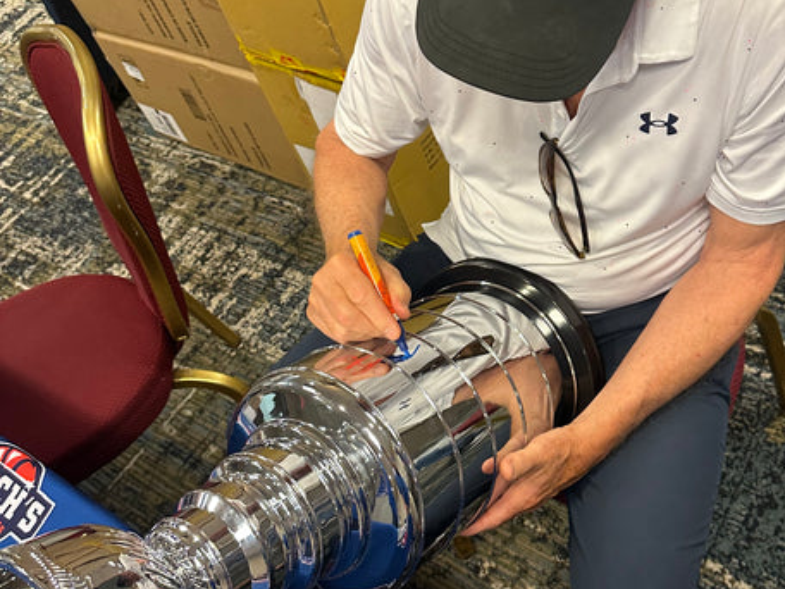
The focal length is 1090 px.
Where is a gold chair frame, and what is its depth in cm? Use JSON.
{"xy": [129, 217], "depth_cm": 148.6}
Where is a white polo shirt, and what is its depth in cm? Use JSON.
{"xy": [642, 111], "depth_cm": 123.6}
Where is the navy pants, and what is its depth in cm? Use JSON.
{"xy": [636, 536], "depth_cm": 128.6}
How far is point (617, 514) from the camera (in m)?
1.302
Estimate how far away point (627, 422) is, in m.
1.290
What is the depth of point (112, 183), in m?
1.447
